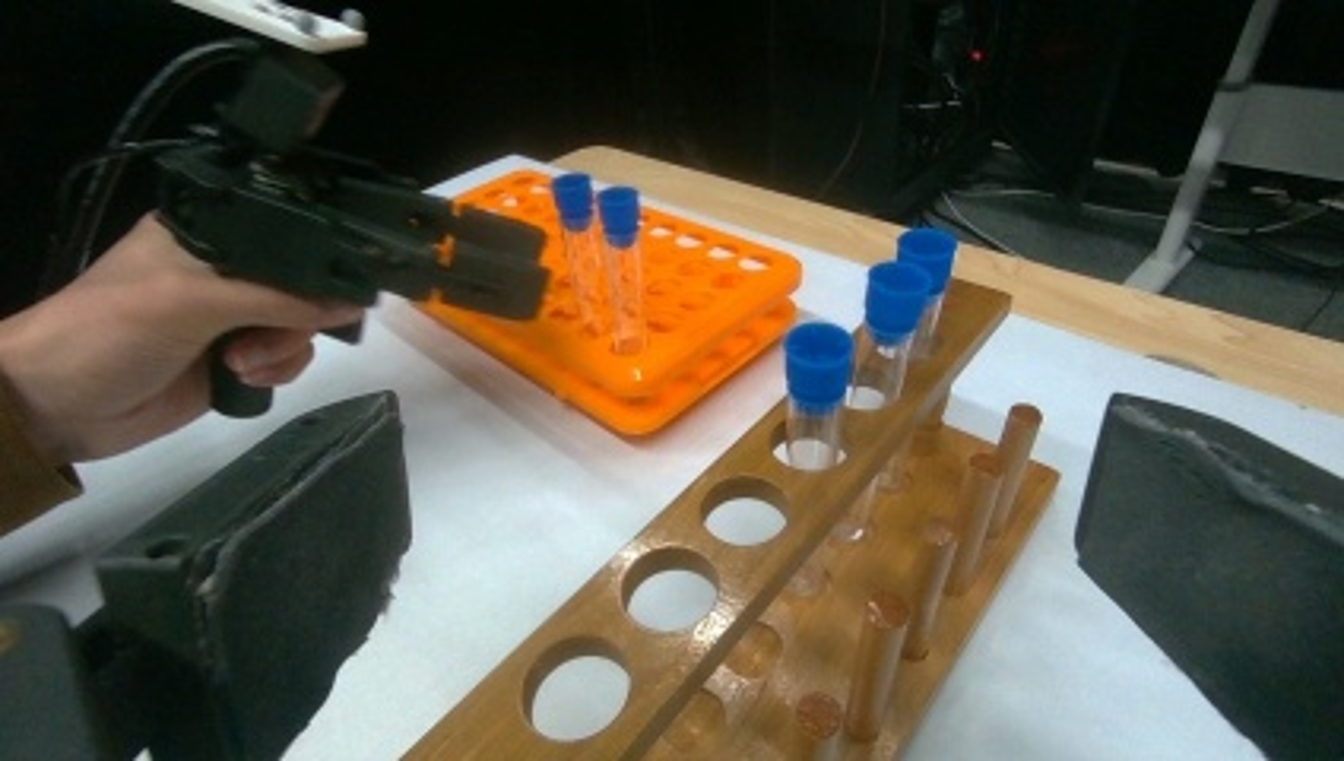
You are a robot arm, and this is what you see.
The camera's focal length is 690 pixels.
[INFO] the blue-capped tube at (572,185) depth (inches): 10.9
[INFO] the blue cap at (819,340) width, estimated (inches): 0.6
[INFO] point-to-point distance the orange rack at (721,280)–the test tube at (619,198) (inches): 3.9
